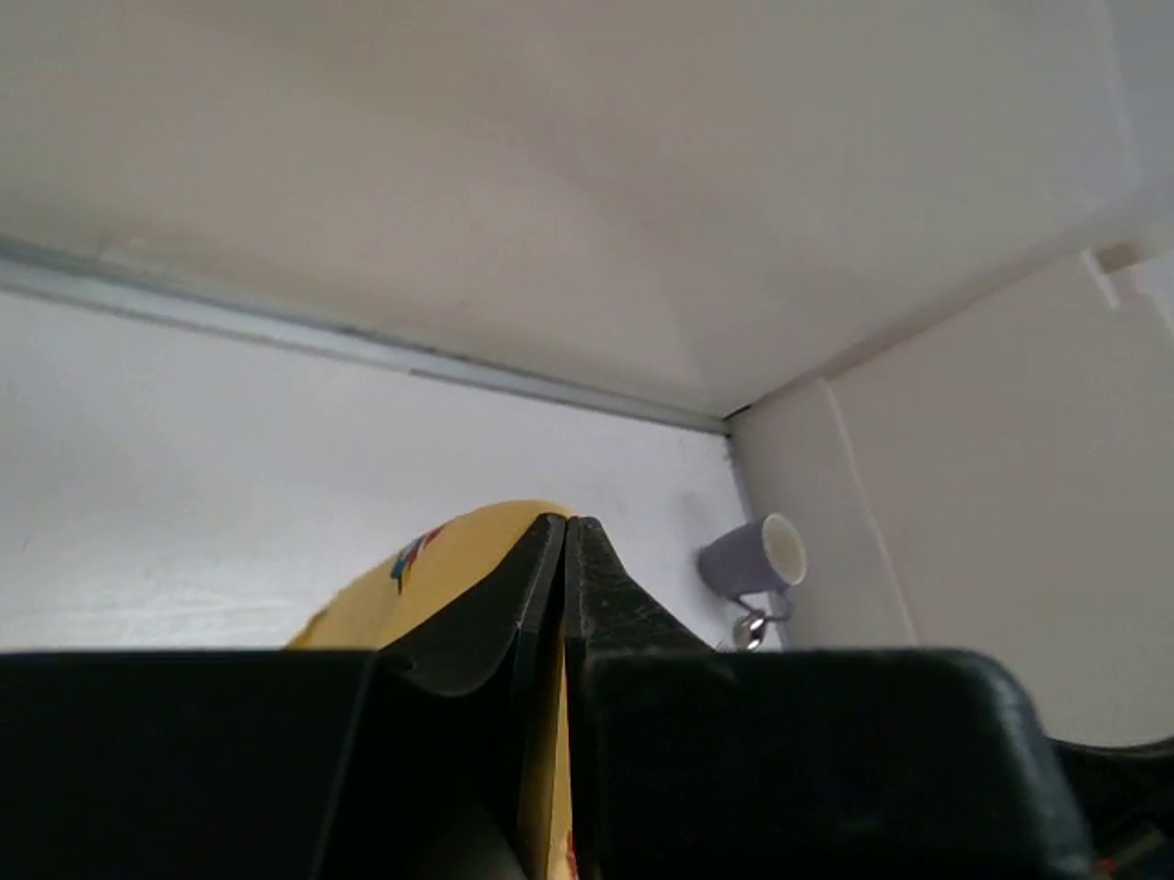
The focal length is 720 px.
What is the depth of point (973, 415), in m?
0.857
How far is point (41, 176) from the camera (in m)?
0.409
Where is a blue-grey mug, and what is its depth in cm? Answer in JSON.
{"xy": [760, 558], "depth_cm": 79.4}
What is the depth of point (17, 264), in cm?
44.4
